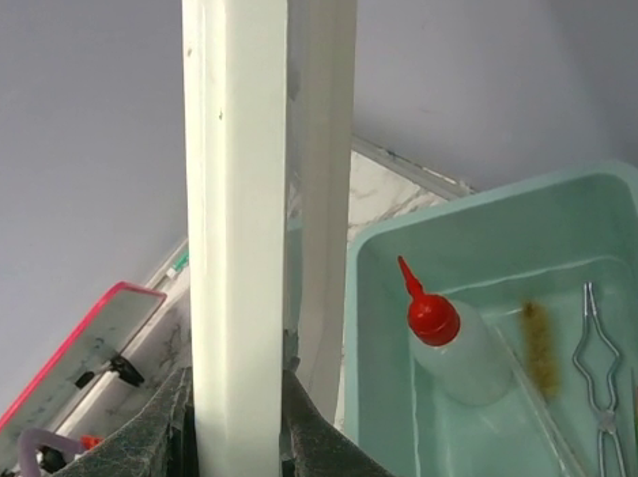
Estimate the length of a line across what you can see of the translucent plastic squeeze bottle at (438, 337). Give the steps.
Physical size ≈ 5.7 cm
Opposite edges: (416, 359), (471, 306)
Size in the image = √((471 - 416)² + (359 - 306)²) = 76 px
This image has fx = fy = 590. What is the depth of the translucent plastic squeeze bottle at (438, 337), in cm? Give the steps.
Depth = focal length × physical size / size in the image = 590 × 5.7 / 76 = 44.2 cm
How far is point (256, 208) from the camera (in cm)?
9.1
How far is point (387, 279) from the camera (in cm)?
53.1
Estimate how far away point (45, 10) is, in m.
0.600
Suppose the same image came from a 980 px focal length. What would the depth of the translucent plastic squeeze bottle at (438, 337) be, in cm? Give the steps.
Depth = focal length × physical size / size in the image = 980 × 5.7 / 76 = 73.5 cm
